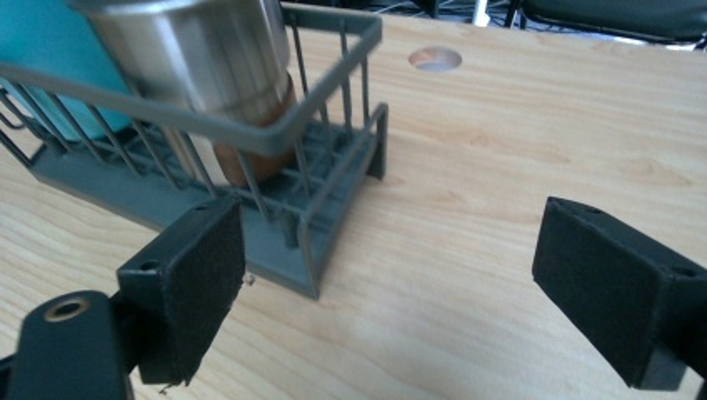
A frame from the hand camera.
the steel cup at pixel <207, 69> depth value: 13.0 cm
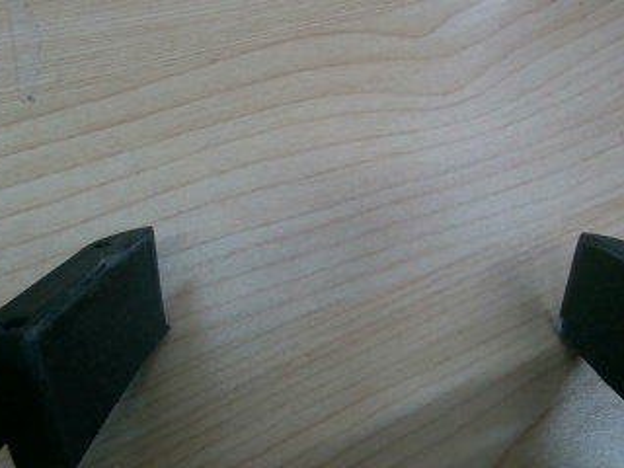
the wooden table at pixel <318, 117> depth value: 12.5 cm
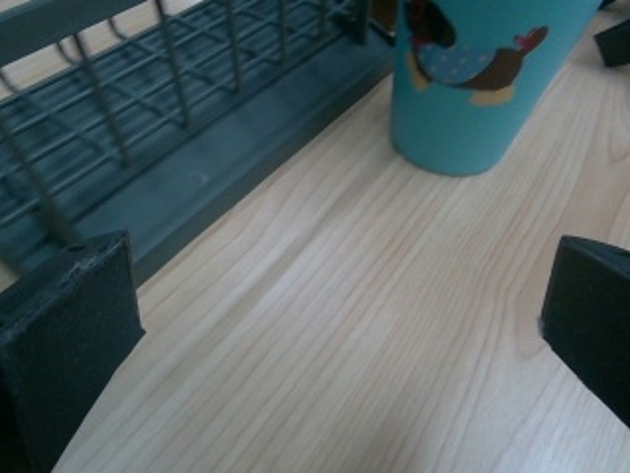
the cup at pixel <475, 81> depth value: 16.3 cm
